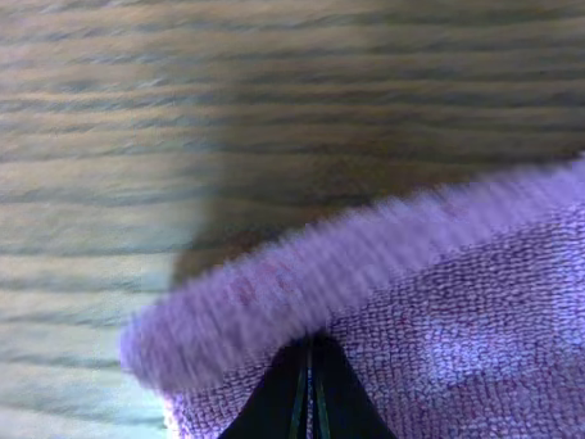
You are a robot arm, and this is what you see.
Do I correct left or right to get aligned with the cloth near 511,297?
right
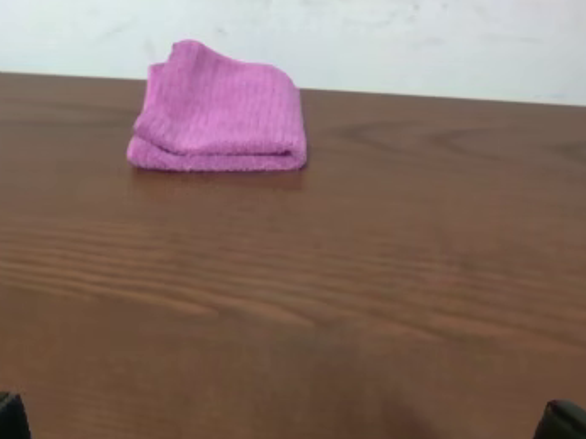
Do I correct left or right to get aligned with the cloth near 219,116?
left
